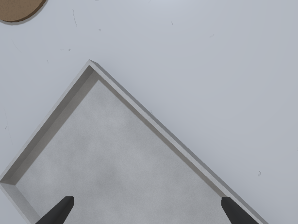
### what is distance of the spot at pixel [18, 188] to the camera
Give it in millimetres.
248 mm

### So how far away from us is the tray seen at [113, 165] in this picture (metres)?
0.217 m

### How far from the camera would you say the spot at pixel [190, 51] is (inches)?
7.9 in

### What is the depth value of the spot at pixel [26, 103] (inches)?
9.8 in

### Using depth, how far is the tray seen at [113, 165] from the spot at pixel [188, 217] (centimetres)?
8.3 cm

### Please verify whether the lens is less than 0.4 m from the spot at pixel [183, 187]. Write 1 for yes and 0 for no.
1

